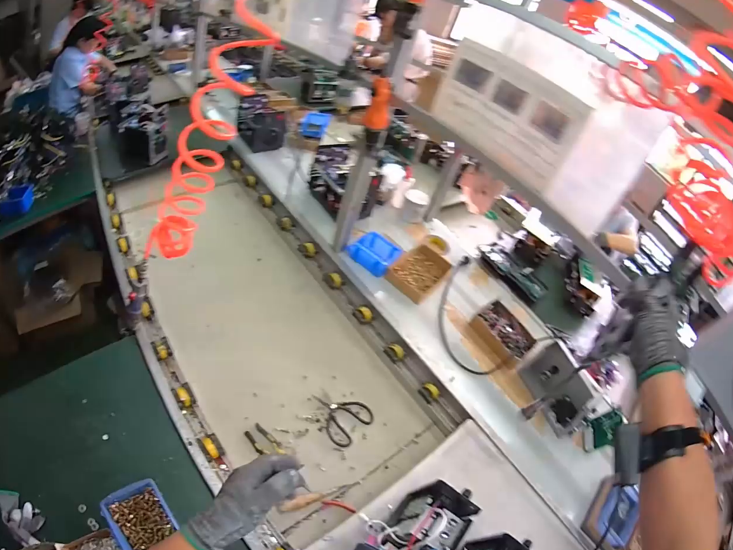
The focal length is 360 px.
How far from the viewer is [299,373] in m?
0.903

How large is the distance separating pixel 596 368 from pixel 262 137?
1633 millimetres

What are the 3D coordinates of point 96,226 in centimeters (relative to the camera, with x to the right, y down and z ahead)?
(-151.7, -30.6, 160.2)

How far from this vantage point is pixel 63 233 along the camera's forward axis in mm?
1504

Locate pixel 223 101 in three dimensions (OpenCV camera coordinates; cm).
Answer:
(-72.4, -90.2, 160.0)

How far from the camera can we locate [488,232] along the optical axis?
1.579 meters

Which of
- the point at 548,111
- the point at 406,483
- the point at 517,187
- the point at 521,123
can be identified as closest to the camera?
the point at 548,111

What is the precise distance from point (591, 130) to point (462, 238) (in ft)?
3.102

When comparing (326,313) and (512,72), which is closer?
(512,72)

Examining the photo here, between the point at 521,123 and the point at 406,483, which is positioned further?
the point at 406,483

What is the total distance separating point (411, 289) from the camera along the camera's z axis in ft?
3.554

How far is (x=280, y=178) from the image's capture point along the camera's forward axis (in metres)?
1.345

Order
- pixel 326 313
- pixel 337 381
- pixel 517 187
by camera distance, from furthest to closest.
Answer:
1. pixel 326 313
2. pixel 337 381
3. pixel 517 187

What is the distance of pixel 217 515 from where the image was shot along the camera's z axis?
1.025ft

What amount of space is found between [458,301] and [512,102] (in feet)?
2.363

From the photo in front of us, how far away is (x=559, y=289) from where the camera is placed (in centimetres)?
134.9

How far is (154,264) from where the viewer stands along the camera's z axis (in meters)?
1.015

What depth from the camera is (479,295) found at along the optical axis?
3.941 ft

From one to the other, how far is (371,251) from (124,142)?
1.230 m

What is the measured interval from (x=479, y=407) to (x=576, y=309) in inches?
28.84

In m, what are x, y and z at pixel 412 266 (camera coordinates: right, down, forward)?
(0.150, -0.029, 1.167)

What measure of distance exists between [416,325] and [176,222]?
695mm
